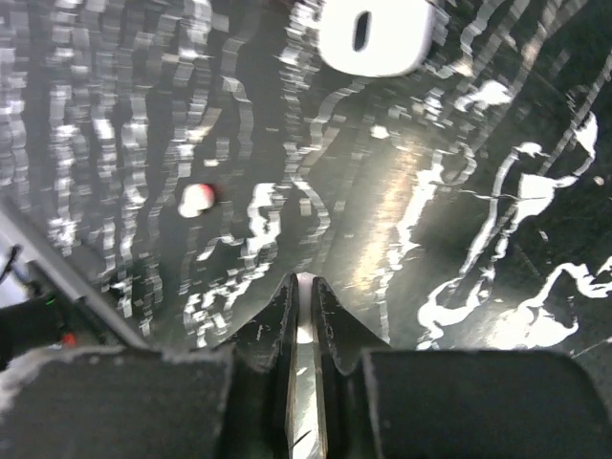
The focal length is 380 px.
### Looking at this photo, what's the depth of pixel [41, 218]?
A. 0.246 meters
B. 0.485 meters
B

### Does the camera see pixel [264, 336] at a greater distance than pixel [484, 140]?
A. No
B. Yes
A

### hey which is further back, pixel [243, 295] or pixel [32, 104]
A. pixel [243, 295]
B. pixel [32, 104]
B

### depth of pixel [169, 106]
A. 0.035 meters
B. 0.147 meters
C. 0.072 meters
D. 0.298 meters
D

